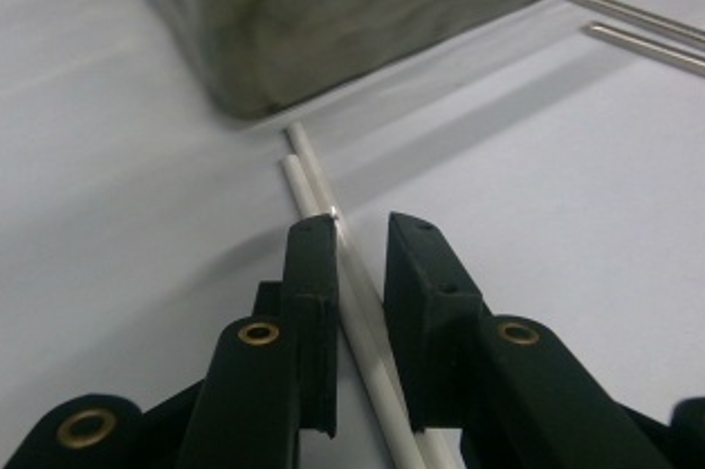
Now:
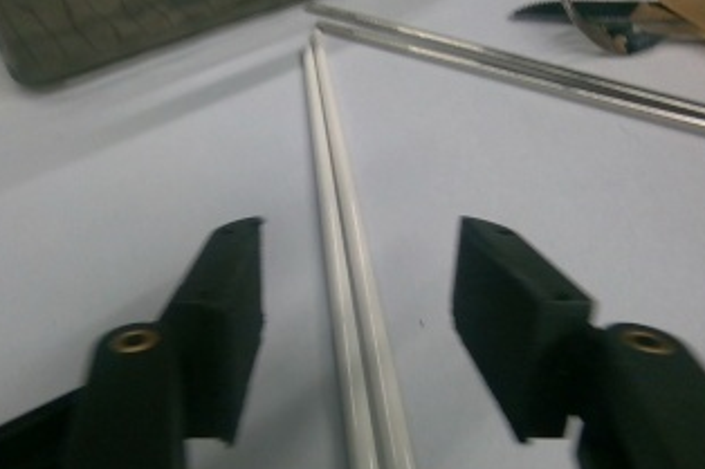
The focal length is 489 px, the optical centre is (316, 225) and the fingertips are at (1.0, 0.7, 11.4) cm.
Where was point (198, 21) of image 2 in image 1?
[453, 22]
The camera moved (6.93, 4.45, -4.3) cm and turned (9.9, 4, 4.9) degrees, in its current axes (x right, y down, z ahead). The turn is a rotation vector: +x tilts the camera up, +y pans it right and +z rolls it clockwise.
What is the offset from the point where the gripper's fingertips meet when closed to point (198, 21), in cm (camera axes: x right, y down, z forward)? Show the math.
Same point in image 1: (453, 22)
Lens distortion: small
Corrected for the turn = (453, 22) rotated by (-9.9, -4, -4.9) degrees = (397, 109)
Parallax in x = 397 - 198 = 199 px
Pixels from centre = 397 - 316 = 81 px
Depth = (focal length * move right - pixels from centre * move ahead) / parallax = (489 * 6.93 - 81 * (-4.3)) / 199 = (3388.77 - (-348.3)) / 199 = 3737.07 / 199 = 18.8 cm
Right of the camera = (x - centre x) * depth / focal length = (198 - 316) * 18.8 / 489 = -4.5 cm
Down from the camera = (y - centre y) * depth / focal length = (21 - 225) * 18.8 / 489 = -7.8 cm
Offset = (right, down, depth) - fingertips = (-4.5, -7.8, 18.8) - (1.0, 0.7, 11.4) = (-5.5, -8.5, 7.4) cm
Is that point where the fingertips would close? no
